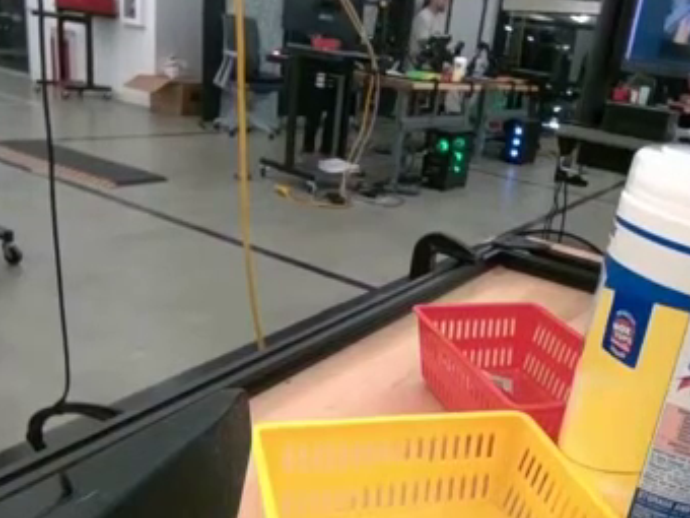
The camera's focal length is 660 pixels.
distance from camera to the surface at (151, 112)?

About 16.5 ft.

Give me the depth of the surface at (256, 504).

About 1.2 ft.

Need depth of the surface at (74, 70) from the camera.

About 16.8 ft.

From where this photo was taken, how far away is the surface at (110, 98)?

About 17.4 ft.

